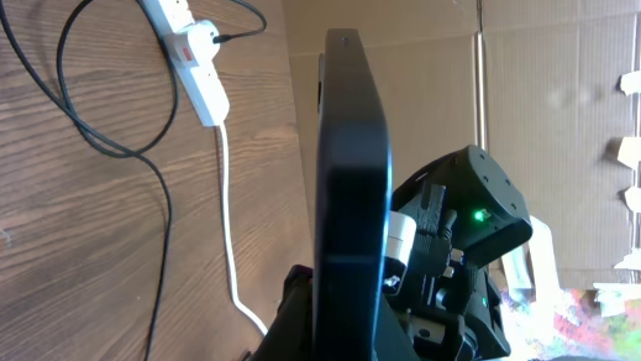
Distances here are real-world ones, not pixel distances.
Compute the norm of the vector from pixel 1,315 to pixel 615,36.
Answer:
106.3 centimetres.
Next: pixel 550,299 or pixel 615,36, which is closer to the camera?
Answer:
Pixel 615,36.
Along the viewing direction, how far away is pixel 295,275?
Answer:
24.3 centimetres.
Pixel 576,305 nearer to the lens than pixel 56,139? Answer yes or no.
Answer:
No.
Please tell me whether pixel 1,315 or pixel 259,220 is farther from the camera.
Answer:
Pixel 259,220.
